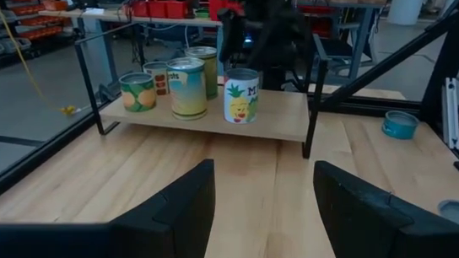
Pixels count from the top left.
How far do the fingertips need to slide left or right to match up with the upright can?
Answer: 0.7 inches left.
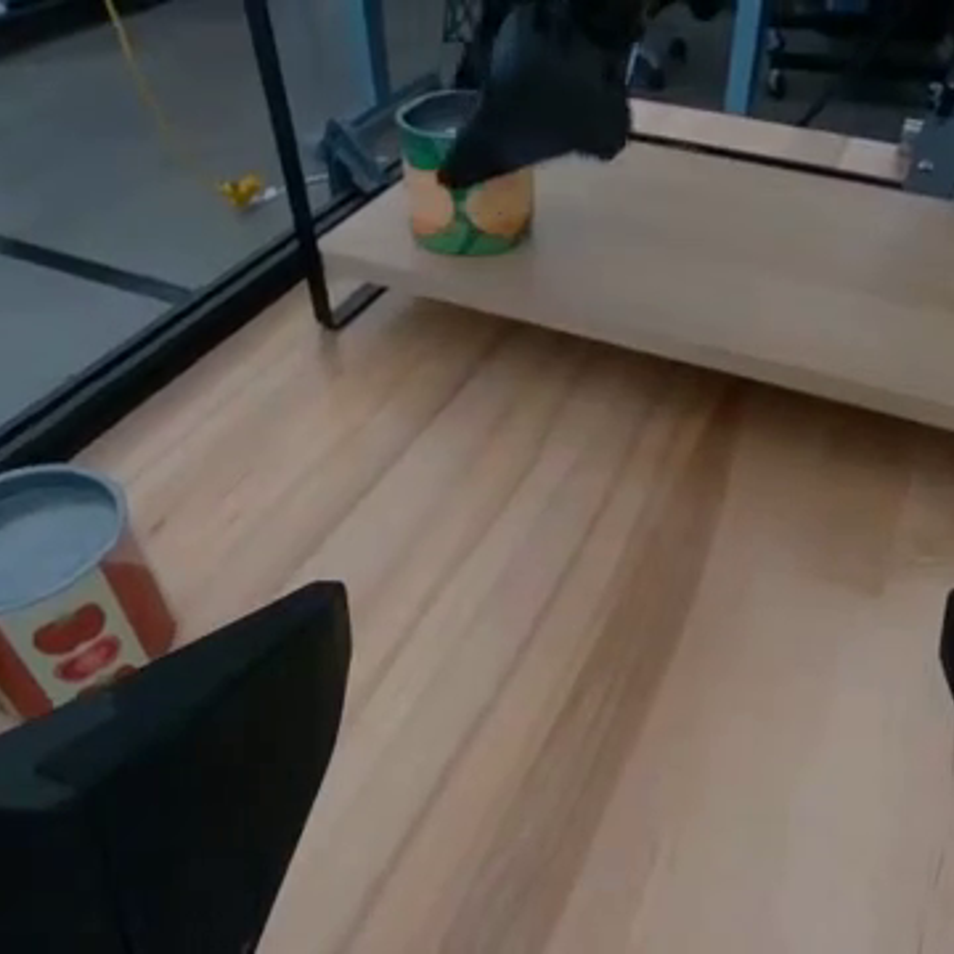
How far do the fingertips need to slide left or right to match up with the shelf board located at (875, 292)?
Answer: 4.9 inches right.
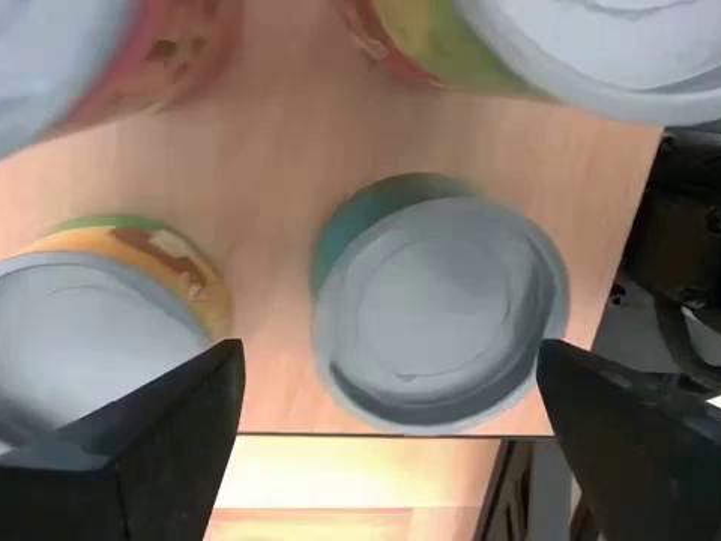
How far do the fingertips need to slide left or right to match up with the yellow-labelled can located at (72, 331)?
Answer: 3.0 inches left.
